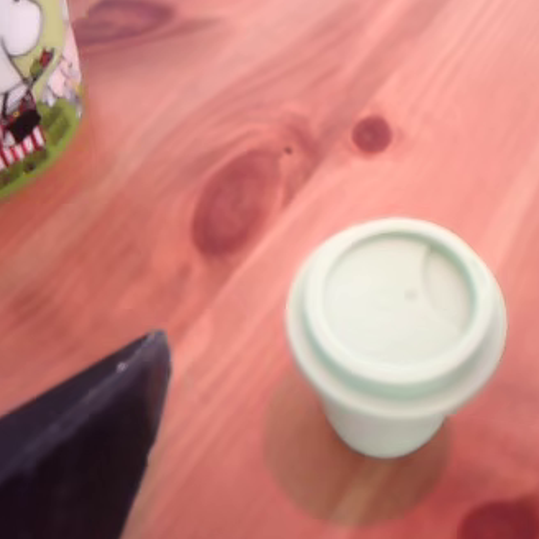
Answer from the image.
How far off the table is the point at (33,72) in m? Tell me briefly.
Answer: It's 0.030 m up.
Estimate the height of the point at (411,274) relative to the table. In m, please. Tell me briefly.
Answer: It's 0.040 m up.
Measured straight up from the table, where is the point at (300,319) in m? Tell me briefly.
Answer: It's 0.038 m up.
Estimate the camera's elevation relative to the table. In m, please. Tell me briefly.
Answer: It's 0.147 m up.
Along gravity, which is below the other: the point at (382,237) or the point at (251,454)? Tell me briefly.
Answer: It's the point at (251,454).
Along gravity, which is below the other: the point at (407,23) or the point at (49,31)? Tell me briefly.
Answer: It's the point at (407,23).
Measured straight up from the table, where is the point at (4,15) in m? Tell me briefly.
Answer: It's 0.047 m up.
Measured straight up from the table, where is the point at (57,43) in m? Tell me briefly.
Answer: It's 0.029 m up.
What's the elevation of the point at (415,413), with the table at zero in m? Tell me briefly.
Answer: Its height is 0.037 m.
